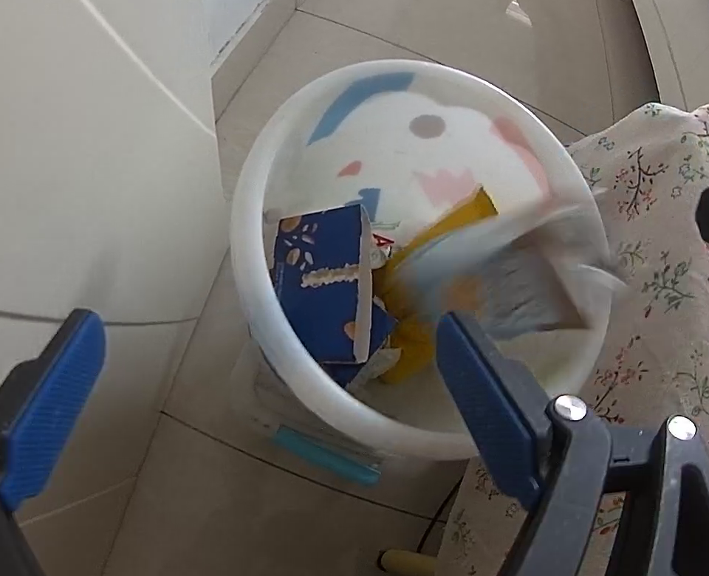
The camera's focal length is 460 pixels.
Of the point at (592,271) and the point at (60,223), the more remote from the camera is the point at (592,271).
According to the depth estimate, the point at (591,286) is 20.7 centimeters from the camera.
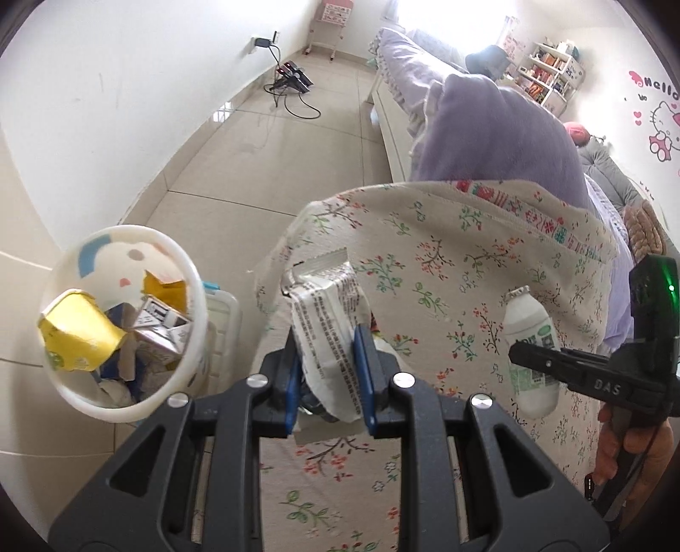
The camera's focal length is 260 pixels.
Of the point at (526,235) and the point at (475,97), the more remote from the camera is the point at (526,235).
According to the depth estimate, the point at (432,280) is 26.3 centimeters from the camera.
